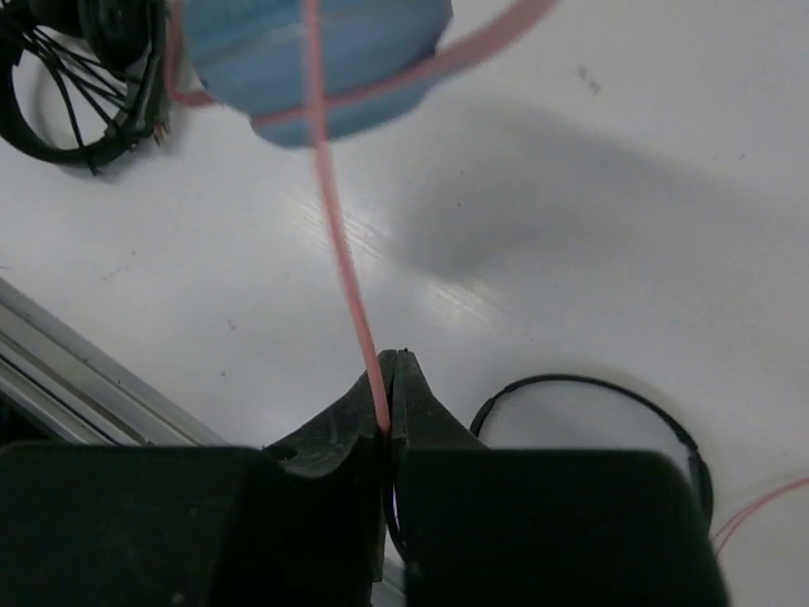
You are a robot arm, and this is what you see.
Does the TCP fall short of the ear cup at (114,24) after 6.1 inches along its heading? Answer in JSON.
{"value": true}

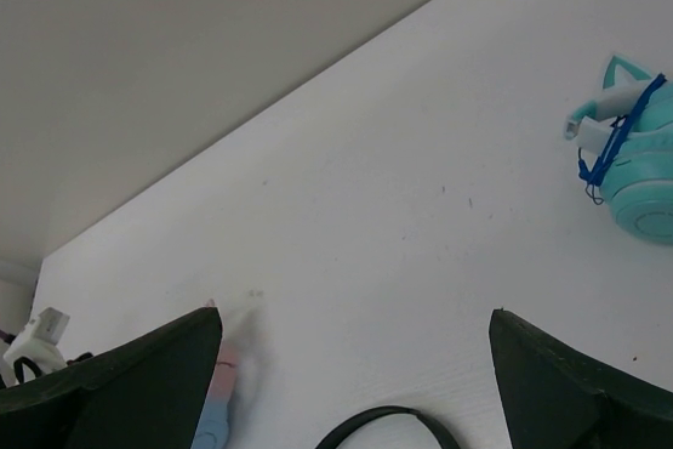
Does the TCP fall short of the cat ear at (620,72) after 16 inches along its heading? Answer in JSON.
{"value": false}

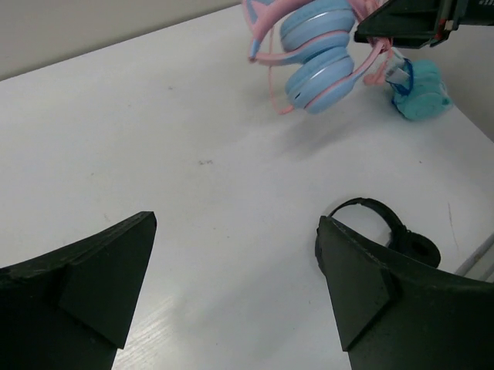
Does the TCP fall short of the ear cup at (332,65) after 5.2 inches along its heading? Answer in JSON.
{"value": true}

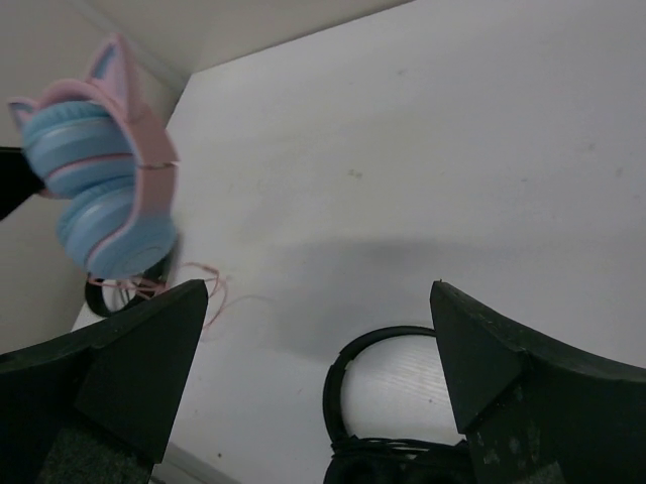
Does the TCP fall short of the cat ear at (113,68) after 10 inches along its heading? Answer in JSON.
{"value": false}

